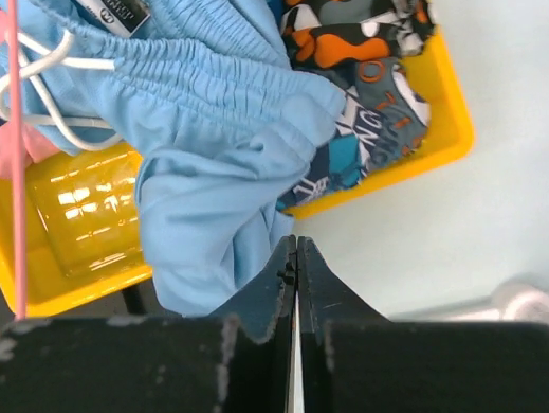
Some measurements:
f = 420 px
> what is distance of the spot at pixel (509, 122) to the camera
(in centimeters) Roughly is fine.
The depth is 38 centimetres.
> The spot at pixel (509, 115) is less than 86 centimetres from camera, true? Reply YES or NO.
YES.
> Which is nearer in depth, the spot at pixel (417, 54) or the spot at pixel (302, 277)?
The closer one is the spot at pixel (302, 277).
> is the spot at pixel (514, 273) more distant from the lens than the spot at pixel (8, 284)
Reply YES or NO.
YES.
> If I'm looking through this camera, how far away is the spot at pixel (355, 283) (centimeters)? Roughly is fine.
Maybe 38 centimetres.
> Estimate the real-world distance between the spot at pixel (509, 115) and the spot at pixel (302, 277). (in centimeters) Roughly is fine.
About 36 centimetres, straight-line.
